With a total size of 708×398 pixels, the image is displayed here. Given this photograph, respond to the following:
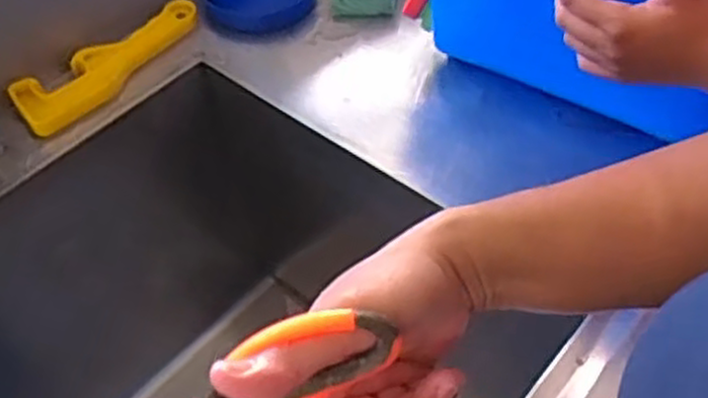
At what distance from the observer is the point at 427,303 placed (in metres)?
0.35

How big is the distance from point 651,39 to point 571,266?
8.29 inches

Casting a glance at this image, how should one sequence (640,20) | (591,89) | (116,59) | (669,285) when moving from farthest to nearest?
(116,59) > (591,89) > (640,20) > (669,285)

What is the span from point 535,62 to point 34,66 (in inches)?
19.23

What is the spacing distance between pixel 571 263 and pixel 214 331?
0.71m

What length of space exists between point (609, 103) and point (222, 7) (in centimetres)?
41.1

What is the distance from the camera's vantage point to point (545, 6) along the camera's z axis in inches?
24.44

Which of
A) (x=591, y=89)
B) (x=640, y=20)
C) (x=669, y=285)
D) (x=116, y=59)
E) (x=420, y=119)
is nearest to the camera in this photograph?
(x=669, y=285)

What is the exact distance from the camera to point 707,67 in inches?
20.00

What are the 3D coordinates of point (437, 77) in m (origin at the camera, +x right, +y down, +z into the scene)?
(0.083, -0.119, 0.760)

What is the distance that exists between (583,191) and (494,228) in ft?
0.17

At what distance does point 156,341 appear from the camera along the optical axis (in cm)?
112.3

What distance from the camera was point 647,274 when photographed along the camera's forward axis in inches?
14.93

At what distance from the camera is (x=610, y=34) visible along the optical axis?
517 mm

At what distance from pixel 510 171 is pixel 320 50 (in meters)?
0.25

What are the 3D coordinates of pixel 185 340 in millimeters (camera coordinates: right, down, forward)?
(-226, 190, 1130)

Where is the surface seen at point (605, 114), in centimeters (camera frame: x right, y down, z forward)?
(22.2, -7.5, 67.2)

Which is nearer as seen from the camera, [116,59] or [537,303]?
[537,303]

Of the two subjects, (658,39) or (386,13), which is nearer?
(658,39)

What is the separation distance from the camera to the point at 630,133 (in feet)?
2.22

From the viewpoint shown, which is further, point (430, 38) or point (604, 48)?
point (430, 38)

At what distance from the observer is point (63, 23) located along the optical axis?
81.9 centimetres

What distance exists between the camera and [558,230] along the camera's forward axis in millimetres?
373
